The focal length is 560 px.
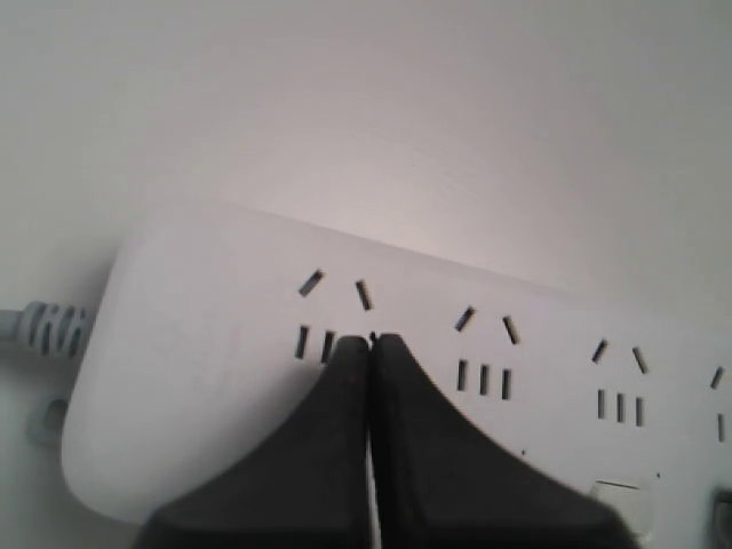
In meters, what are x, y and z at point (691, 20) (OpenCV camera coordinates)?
(0.164, -0.115, 0.285)

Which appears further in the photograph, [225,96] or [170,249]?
[225,96]

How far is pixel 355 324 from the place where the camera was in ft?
0.437

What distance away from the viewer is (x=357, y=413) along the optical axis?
0.277ft

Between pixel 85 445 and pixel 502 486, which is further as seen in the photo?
pixel 85 445

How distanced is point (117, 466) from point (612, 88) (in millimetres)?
239

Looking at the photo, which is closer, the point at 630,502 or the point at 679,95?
the point at 630,502

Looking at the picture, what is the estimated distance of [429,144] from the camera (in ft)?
0.664

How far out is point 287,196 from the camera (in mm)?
174

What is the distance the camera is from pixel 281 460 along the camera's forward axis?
0.070 metres

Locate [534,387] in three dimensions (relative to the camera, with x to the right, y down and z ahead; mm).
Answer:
(44, 35, 145)

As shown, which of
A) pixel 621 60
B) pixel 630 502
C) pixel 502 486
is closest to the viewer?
pixel 502 486

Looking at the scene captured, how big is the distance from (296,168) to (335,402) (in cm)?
10.5

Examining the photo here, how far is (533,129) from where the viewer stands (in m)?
0.224

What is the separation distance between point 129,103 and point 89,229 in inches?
1.59

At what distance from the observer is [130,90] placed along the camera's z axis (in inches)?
6.68

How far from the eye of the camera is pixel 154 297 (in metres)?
0.119

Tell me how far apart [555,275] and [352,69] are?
0.337ft

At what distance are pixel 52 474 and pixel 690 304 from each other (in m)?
0.220

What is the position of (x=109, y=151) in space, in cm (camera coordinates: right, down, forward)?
(-7.3, -2.8, 16.3)

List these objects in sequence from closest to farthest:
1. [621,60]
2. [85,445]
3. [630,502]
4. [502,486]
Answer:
[502,486], [85,445], [630,502], [621,60]

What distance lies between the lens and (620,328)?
0.525 feet

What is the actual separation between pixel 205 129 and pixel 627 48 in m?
0.199
